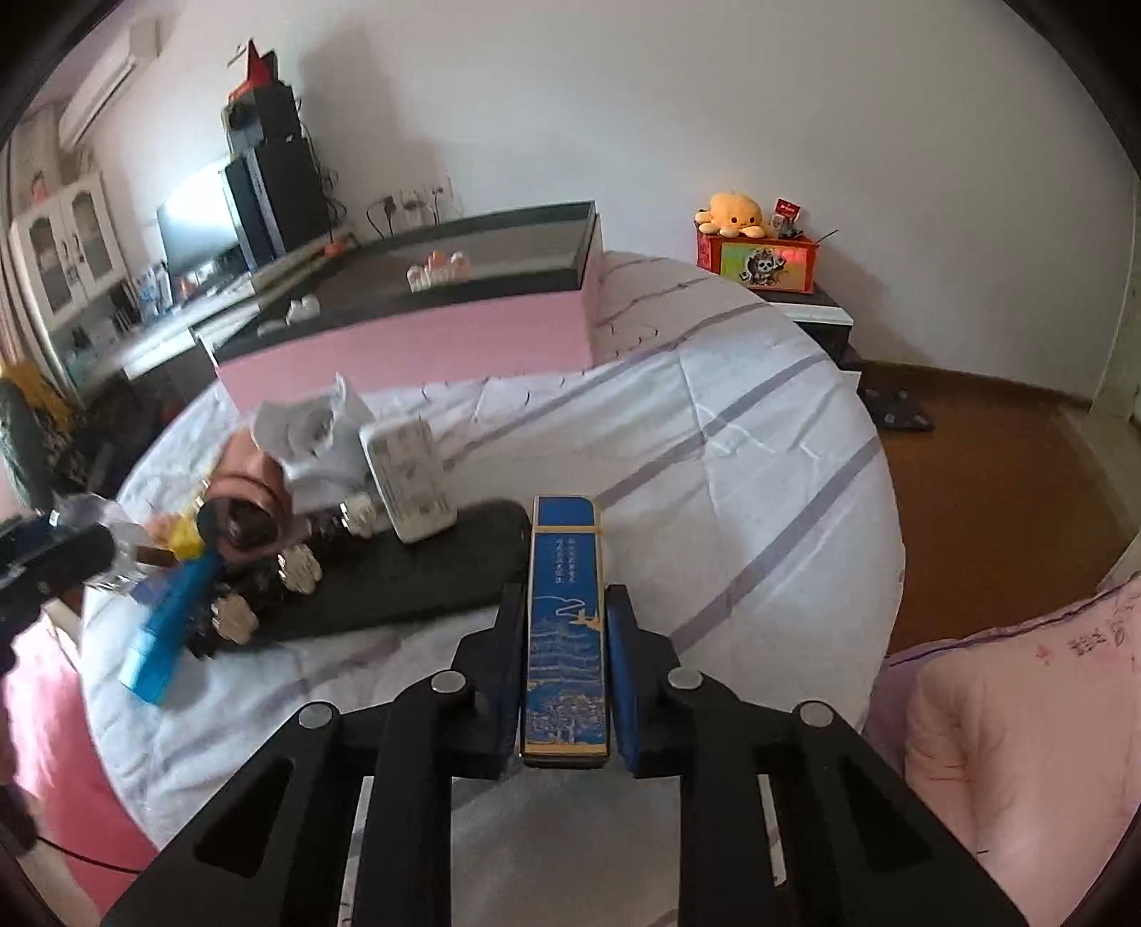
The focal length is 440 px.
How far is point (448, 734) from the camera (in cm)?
6.8
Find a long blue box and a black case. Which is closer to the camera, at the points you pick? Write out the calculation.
Long blue box: at (568, 612), depth: about 10.4 cm
Black case: at (400, 571), depth: about 14.3 cm
Compare the depths: 10.4 < 14.3
Answer: long blue box
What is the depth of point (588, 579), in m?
0.113
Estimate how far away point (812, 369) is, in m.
0.209
